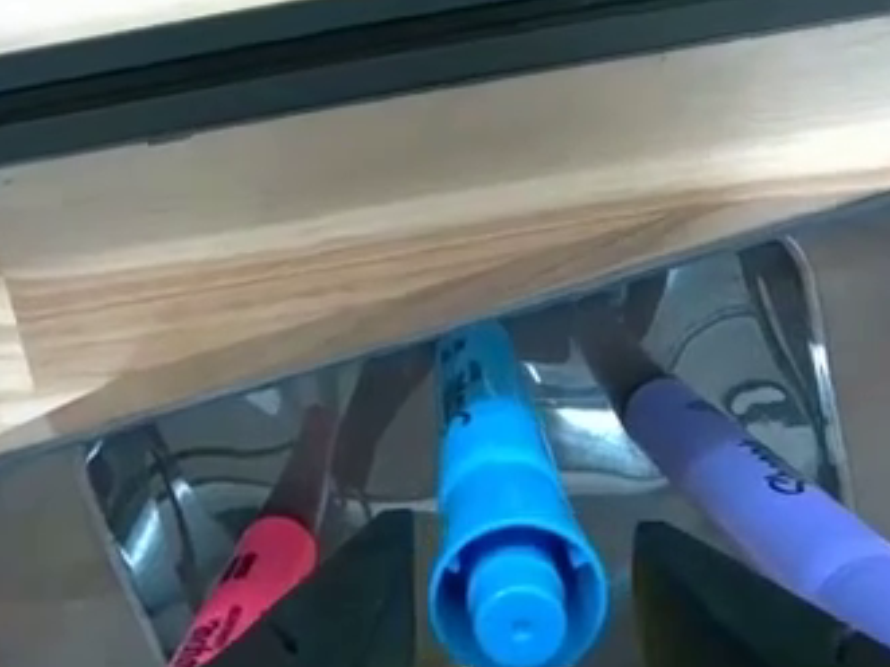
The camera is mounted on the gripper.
Query: In 'from the camera, the purple marker at pixel (810, 544) is on the ___ of the blue marker at pixel (517, 598)', which option is correct, right or left? Answer in JSON.
Result: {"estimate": "right"}
Query: In a re-render with exponential distance fog, which would show weaker contrast, the purple marker at pixel (810, 544) or the blue marker at pixel (517, 598)? Answer in JSON.
Result: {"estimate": "the purple marker"}
Query: To move the purple marker at pixel (810, 544) to the centre of the picture, should it be slid right or left? Answer in JSON.
Result: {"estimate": "left"}
Query: Moving at the same steady speed straight from the camera, which could the gripper reach first, the purple marker at pixel (810, 544) or the blue marker at pixel (517, 598)? Answer in JSON.
Result: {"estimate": "the blue marker"}
